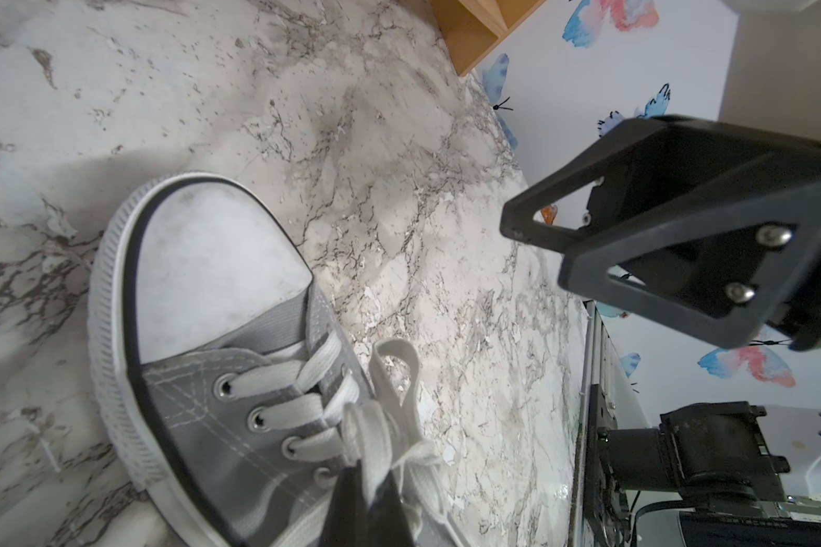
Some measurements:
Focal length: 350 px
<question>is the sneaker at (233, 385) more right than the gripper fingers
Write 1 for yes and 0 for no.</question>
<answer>0</answer>
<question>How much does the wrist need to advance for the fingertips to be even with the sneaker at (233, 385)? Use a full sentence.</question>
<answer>Looking down the gripper's axis, the fingertips are behind the sneaker at (233, 385) by 2.6 centimeters.</answer>
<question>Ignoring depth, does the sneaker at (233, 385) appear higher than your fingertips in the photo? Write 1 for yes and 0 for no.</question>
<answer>1.</answer>
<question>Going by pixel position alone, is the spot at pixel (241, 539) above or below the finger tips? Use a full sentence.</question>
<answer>The spot at pixel (241, 539) appears below the finger tips in the image.</answer>
